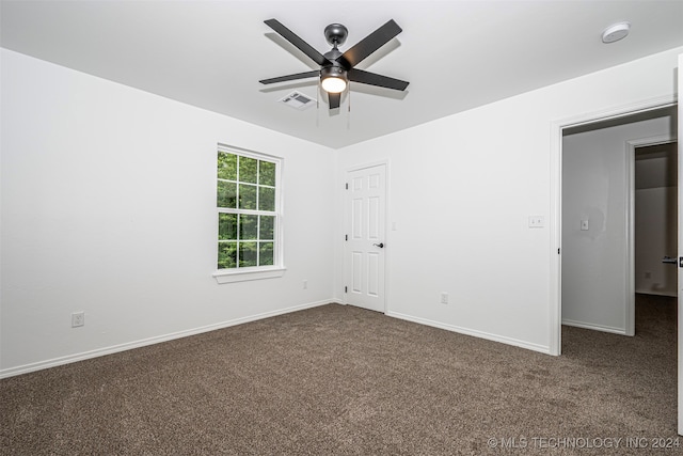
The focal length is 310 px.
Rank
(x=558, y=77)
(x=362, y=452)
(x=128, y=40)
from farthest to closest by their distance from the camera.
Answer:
(x=558, y=77) > (x=128, y=40) > (x=362, y=452)

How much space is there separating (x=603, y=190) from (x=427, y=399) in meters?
3.20

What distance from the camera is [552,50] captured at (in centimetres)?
231

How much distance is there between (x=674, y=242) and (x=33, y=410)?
8.58 meters

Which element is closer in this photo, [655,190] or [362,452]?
[362,452]

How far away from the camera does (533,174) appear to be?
9.70 ft

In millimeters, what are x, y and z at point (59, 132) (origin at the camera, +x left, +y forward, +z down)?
(2300, 2559, -774)

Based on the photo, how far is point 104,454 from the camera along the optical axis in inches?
60.6

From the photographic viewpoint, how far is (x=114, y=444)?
161 cm

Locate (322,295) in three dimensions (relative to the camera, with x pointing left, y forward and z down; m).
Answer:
(0.28, 4.71, 1.01)

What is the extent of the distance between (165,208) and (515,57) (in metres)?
3.37

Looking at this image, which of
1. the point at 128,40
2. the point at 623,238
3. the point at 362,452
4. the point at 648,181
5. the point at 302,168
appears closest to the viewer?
the point at 362,452

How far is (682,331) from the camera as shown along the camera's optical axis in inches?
67.8

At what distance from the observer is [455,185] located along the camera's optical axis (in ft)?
11.6

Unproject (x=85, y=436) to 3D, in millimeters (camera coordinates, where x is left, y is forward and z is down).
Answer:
(1364, 1676, 1111)

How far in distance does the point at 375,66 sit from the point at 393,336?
2.57m

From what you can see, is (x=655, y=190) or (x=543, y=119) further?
(x=655, y=190)

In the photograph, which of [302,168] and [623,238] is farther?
[302,168]

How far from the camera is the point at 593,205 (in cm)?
360

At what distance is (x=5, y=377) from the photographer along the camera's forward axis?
2.33 m

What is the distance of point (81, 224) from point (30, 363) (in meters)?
1.12

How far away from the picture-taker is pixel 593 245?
3600mm

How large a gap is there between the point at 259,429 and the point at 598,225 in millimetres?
4002
